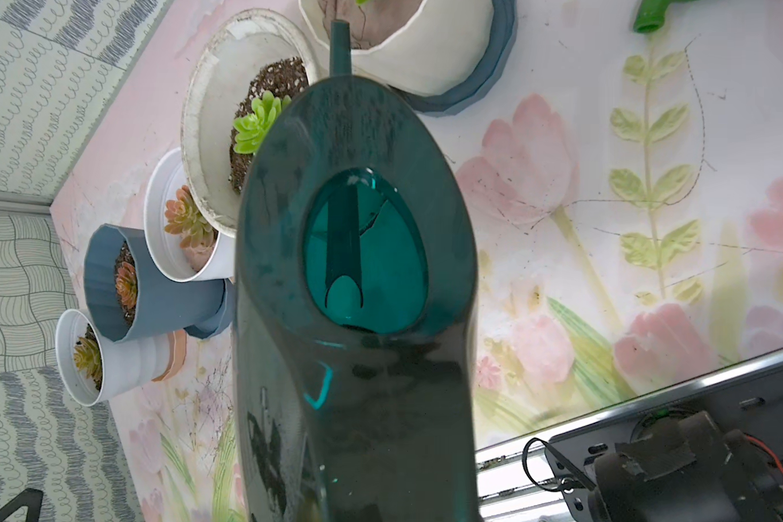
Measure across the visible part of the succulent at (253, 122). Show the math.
Actual size ≈ 5.6 cm
Edges: (234, 151), (273, 95)
Size in the image = sqrt((273 - 234)^2 + (151 - 95)^2) = 68 px
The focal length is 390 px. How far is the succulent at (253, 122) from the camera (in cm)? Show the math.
Depth = focal length * actual size / size in the image = 390 * 5.6 / 68 = 32.1 cm
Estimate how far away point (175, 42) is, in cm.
57.8
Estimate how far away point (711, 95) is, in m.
0.28
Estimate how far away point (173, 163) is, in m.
0.41
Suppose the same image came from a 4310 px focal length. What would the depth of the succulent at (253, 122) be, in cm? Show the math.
Depth = focal length * actual size / size in the image = 4310 * 5.6 / 68 = 354.9 cm
